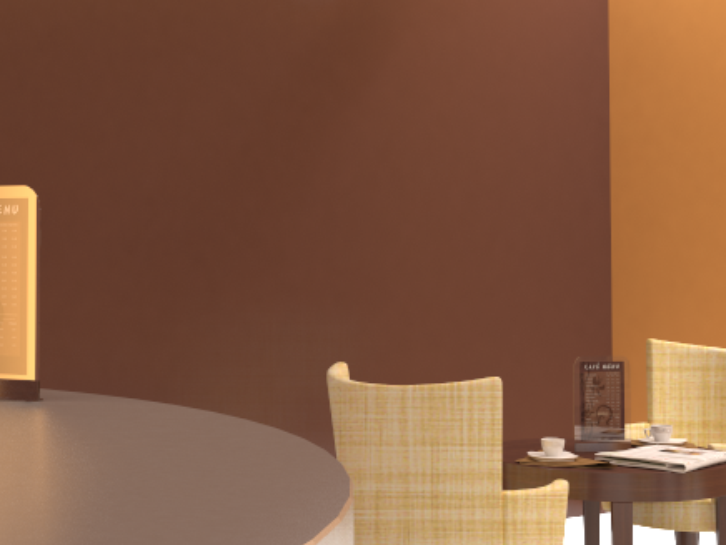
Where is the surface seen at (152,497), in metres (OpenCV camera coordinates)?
(-0.25, 0.26, 1.75)

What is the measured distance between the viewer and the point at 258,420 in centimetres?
609

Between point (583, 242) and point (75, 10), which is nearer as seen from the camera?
point (75, 10)

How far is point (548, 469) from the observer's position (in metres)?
4.93

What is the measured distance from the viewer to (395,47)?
659 centimetres

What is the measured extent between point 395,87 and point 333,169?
1.71 feet

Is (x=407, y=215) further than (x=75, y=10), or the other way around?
(x=407, y=215)

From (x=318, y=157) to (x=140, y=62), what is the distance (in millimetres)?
1006

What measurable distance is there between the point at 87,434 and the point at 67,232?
314cm

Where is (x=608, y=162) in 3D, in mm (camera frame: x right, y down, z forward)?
(1212, -550, 7452)

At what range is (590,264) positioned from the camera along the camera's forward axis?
24.2ft

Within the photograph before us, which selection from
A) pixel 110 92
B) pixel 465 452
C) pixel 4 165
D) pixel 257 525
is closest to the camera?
pixel 257 525

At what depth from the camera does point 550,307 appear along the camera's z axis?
721 centimetres

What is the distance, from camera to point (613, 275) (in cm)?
746

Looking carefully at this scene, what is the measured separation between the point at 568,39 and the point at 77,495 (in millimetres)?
5860

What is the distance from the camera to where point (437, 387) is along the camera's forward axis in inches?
173

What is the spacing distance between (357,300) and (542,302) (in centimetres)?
114

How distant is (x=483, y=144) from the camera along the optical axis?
6940 mm

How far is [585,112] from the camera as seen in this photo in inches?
289

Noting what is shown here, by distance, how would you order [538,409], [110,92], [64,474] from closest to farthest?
[64,474]
[110,92]
[538,409]

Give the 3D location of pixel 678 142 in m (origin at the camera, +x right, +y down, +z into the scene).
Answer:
(1.48, -0.62, 7.11)

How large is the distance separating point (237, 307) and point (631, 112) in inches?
96.2
